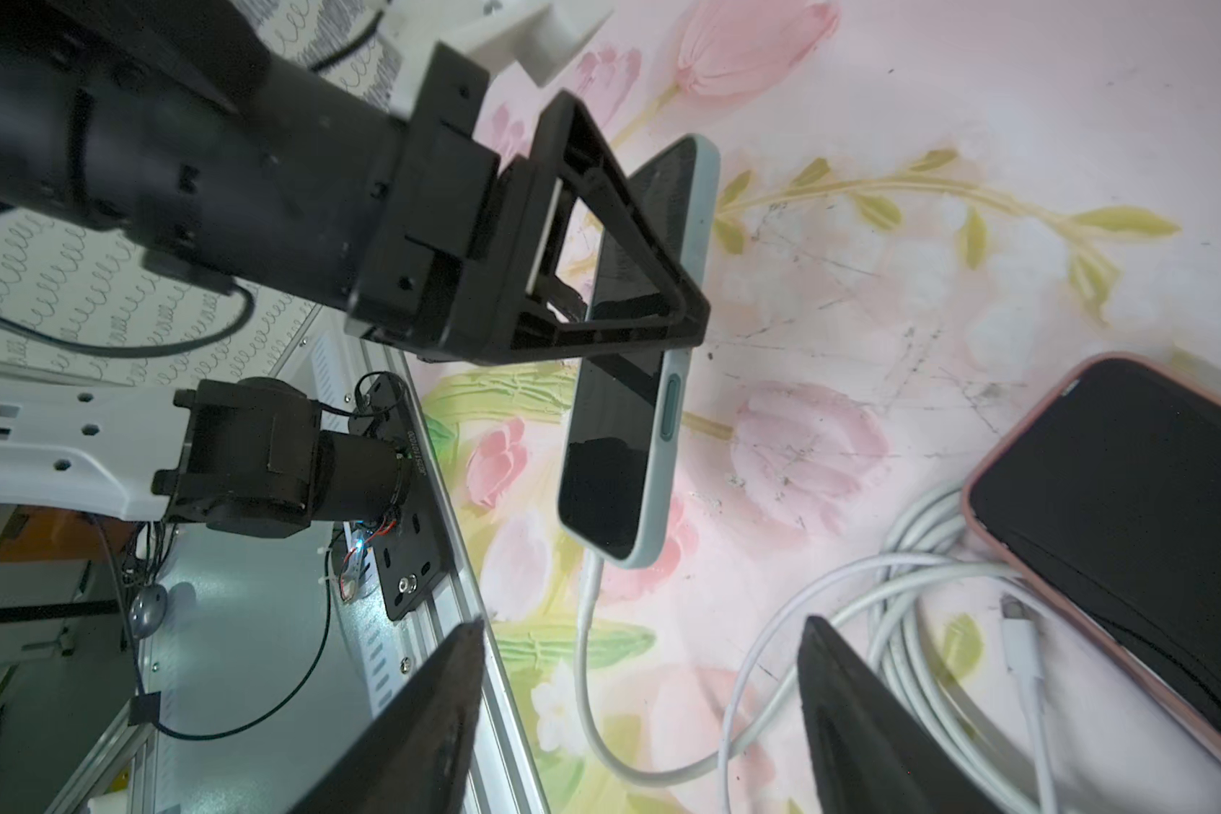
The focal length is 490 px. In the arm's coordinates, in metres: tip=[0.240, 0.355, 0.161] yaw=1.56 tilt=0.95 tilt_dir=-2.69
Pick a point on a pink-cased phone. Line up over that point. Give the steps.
Pink-cased phone: at (1196, 721)
Where the gripper would land: (811, 604)
Error right in the image ≈ 0.103 m
Error up in the image ≈ -0.022 m
Image right, in the arm's axes = (cos(yaw), sin(yaw)) = (cos(1.56), sin(1.56)) = (0.011, 1.000)
Image up, in the arm's axes = (-sin(yaw), cos(yaw)) = (-1.000, 0.011)
Move = error right × image right + error up × image up = 0.103 × (0.011, 1.000) + (-0.022) × (-1.000, 0.011) = (0.023, 0.103) m
Goal = tip + move = (0.240, 0.355) + (0.023, 0.103) = (0.263, 0.458) m
Distance to move = √(0.023² + 0.103²) = 0.106 m
Lined up before the move (within 0.02 m)? 0.106 ≥ 0.02, so no
